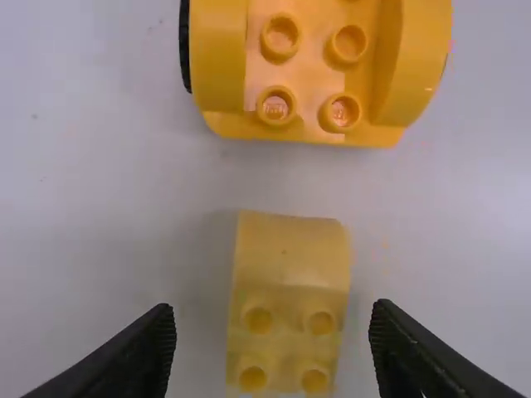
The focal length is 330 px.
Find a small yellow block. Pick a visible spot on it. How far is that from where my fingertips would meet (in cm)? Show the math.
Where the fingertips would meet: pixel (274, 319), depth ≈ 9.5 cm
Small yellow block: pixel (286, 282), depth ≈ 8.1 cm
Ahead = object depth - fingertip depth = 8.1 - 9.5 = -1.4 cm
Right of the fingertips ≈ 0.3 cm
Down from the fingertips ≈ -1.4 cm
Straight-line distance = √(ahead² + right² + down²) = √((-1.4)² + 0.3² + (-1.4)²) = 2.0 cm
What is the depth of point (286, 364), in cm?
8.4
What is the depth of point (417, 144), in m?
0.105
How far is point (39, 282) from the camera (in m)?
0.100
